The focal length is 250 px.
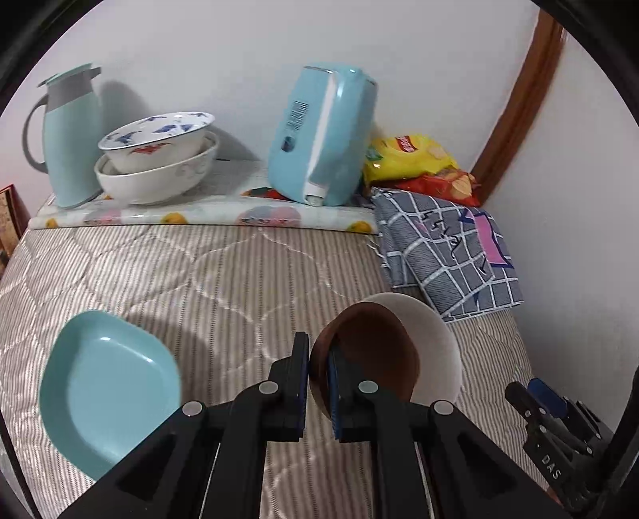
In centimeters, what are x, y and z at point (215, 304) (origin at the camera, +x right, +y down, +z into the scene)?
(-10.0, 2.7, 23.2)

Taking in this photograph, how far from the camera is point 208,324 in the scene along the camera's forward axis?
0.711ft

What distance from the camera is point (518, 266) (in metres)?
0.417

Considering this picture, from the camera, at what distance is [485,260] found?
0.319 metres

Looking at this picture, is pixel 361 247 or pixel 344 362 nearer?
pixel 344 362

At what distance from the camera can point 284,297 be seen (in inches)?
10.05

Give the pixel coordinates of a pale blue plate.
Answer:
(108, 387)

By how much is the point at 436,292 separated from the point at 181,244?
299 mm

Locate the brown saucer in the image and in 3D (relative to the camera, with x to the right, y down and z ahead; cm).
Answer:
[372,351], at (3.1, 4.2, 13.0)

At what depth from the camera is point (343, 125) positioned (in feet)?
0.693

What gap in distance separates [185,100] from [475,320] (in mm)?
588

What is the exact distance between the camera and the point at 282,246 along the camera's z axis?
0.297 metres

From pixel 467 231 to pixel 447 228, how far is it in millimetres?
42

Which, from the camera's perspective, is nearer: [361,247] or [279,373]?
[279,373]

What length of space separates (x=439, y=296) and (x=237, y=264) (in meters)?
0.227

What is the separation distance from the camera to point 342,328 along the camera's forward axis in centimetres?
12.4

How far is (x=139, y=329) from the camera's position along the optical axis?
0.511 ft

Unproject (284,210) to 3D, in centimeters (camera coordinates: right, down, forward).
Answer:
(-3.9, -8.4, 29.8)

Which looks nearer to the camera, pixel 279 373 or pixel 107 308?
pixel 279 373
